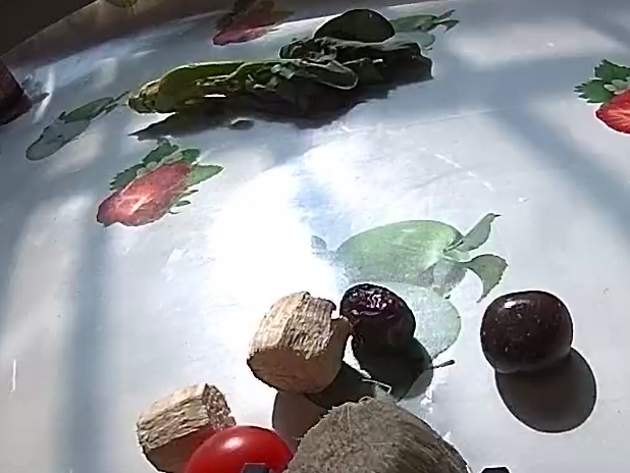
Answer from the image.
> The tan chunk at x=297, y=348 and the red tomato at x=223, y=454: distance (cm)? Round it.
4
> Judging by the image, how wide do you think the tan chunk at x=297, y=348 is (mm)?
26
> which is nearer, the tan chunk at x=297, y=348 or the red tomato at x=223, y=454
red tomato
